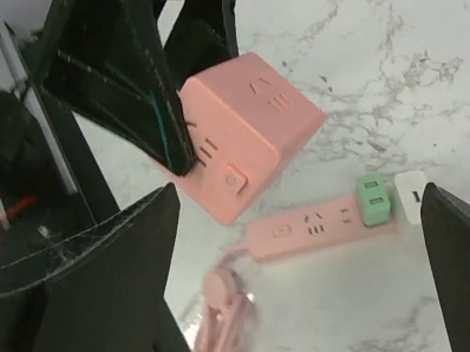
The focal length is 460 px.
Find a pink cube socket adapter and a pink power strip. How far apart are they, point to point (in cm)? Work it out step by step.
Pink cube socket adapter: pixel (250, 122), depth ≈ 21.2 cm
Pink power strip: pixel (311, 228), depth ≈ 49.3 cm
Offset in the image plane ≈ 11.0 cm
Depth offset = 49.3 − 21.2 = 28.1 cm
Straight-line distance = √(offset in the image plane² + depth offset²) = √(11.0² + 28.1²) = 30.2 cm
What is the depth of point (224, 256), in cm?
50.2
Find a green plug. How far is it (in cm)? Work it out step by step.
Position in the image: (373, 199)
Opposite edges: (367, 174), (380, 225)
Size in the image = √((380 − 367)² + (225 − 174)²) = 53 px
Physical size ≈ 5.4 cm
Depth = focal length × physical size ÷ size in the image = 460 × 5.4 ÷ 53 = 46.9 cm
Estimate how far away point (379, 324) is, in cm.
46.3
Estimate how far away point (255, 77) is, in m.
0.241
